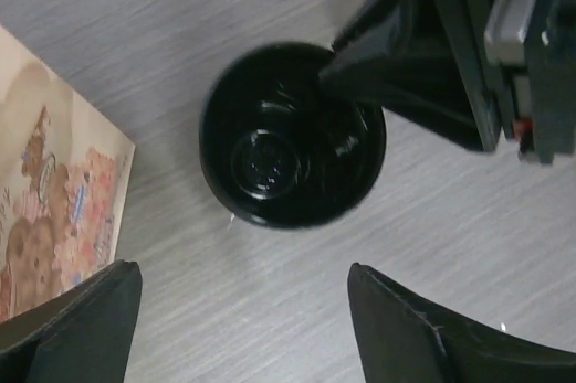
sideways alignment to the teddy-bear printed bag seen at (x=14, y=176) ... 7.5 centimetres left
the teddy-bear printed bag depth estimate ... 14.3 centimetres
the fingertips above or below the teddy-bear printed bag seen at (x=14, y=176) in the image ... below
